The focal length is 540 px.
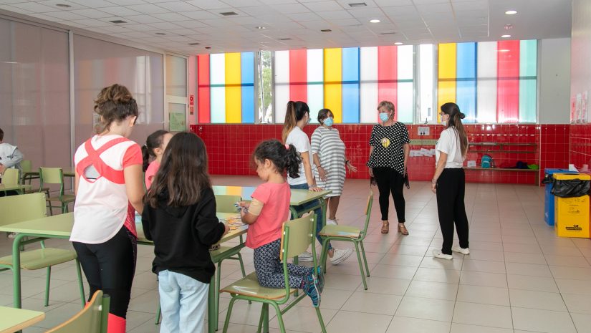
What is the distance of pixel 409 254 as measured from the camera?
17.9ft

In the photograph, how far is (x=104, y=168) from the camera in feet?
8.23

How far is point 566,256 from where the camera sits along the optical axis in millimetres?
5320

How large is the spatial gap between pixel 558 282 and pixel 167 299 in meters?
3.36

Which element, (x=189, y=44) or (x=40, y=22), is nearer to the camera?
(x=40, y=22)

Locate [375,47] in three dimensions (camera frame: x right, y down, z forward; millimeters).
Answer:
(1901, -2818, 12852)

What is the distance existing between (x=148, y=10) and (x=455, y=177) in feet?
19.0

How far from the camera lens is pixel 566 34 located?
1089cm

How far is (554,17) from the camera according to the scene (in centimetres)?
940

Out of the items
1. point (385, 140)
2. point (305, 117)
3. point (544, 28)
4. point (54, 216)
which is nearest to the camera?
point (54, 216)

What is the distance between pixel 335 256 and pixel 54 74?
7076mm

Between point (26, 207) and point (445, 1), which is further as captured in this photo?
point (445, 1)

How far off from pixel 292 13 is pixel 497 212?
450 cm

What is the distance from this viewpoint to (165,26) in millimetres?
9969

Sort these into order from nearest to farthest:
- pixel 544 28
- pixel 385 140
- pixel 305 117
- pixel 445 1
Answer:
1. pixel 305 117
2. pixel 385 140
3. pixel 445 1
4. pixel 544 28

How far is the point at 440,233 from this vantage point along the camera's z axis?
6535mm

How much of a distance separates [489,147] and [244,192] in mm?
8691

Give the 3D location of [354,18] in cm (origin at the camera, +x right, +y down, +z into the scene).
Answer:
(102, -254, 928)

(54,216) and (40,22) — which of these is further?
(40,22)

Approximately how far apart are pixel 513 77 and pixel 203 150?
1093 cm

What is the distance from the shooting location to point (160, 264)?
2.52 metres

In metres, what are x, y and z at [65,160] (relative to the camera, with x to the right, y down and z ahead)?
(-4.28, -0.12, 10.09)

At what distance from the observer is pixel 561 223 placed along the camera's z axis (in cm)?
623
